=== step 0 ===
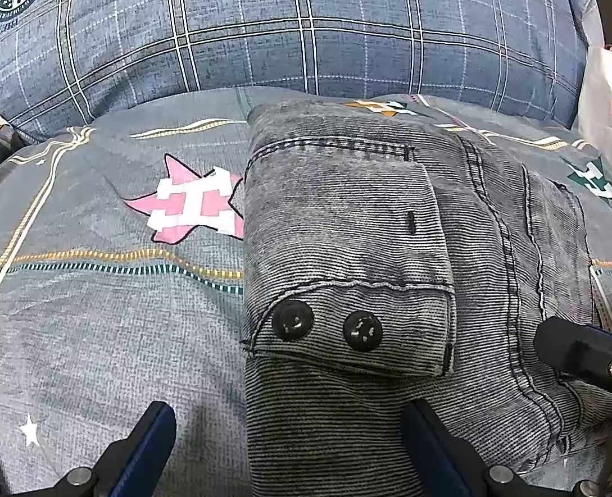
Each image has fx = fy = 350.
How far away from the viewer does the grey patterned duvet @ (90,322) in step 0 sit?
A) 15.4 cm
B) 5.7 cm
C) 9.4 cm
A
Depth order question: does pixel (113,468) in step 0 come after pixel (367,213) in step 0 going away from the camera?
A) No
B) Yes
A
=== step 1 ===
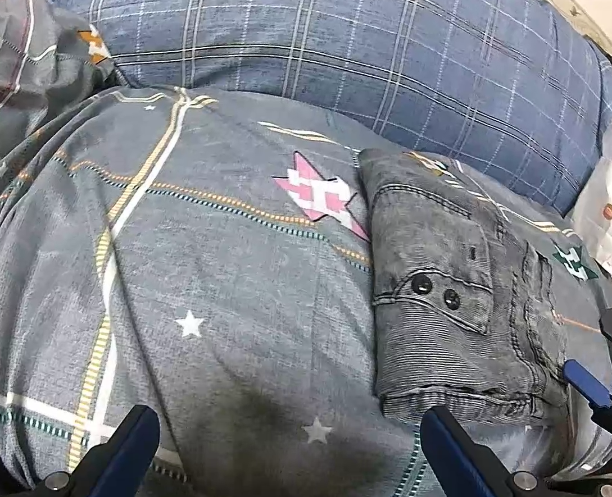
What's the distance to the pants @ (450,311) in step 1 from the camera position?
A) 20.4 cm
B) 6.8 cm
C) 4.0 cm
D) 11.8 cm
A
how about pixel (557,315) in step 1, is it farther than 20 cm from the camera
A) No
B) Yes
B
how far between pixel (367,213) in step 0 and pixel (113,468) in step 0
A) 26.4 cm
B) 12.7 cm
B
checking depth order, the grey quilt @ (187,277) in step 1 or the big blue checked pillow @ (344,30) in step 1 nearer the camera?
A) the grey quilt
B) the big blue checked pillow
A
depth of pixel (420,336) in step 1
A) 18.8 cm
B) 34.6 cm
A
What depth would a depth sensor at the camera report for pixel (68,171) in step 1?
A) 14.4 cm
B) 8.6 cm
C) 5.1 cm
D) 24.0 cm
D
